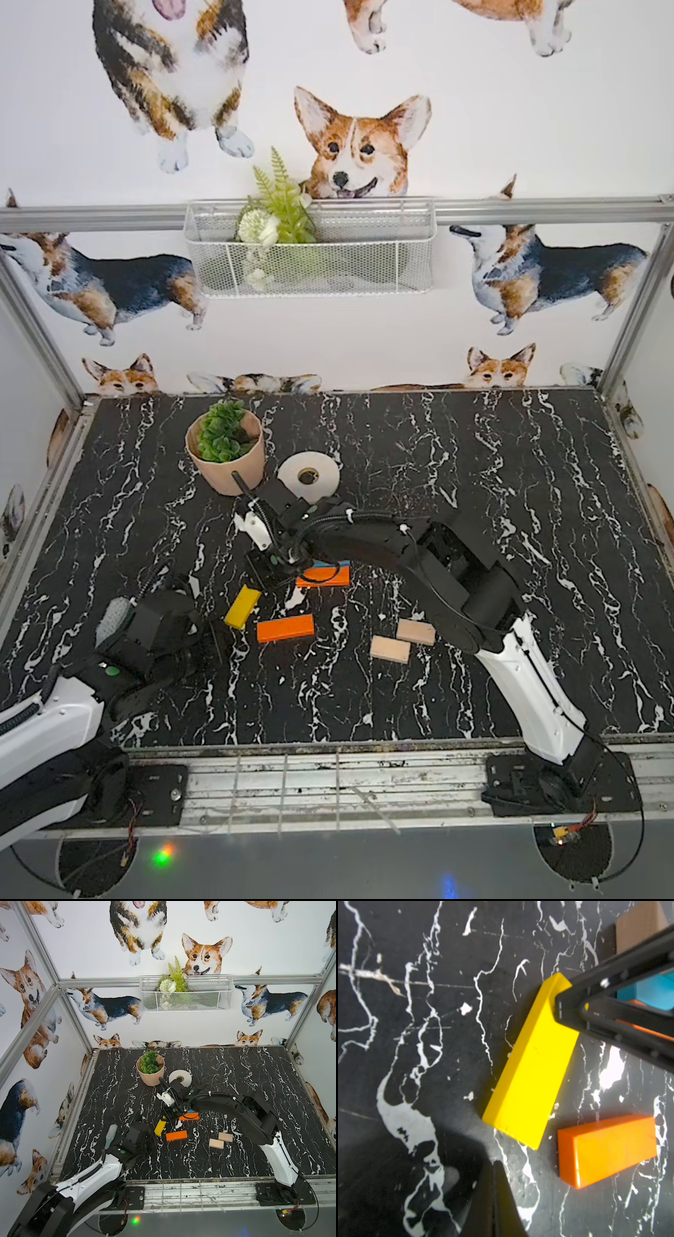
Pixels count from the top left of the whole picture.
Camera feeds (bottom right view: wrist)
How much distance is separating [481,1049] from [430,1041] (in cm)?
2.6

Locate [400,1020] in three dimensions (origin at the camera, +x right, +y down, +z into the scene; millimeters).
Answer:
(-48, -21, 82)

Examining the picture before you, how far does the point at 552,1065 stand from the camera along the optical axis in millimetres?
107

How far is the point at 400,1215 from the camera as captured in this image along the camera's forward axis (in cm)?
8.0

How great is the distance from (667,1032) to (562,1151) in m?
0.085

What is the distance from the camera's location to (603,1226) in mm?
145

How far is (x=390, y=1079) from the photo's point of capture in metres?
0.079

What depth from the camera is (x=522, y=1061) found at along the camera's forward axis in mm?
95

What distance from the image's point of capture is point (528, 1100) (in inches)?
3.83

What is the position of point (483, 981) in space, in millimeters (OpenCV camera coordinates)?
(-13, -46, 103)

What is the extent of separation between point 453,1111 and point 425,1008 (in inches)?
1.93

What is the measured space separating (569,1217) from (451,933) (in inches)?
6.91

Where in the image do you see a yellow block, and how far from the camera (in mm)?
(530,1076), 98 mm

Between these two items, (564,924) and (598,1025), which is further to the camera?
(564,924)

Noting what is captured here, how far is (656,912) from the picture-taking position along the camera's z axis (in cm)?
14.2

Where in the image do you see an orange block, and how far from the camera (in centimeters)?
(606,1148), 12.5 centimeters

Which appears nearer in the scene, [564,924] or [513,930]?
[513,930]

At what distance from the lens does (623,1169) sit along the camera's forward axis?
0.133 m

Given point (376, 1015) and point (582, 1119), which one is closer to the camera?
point (376, 1015)
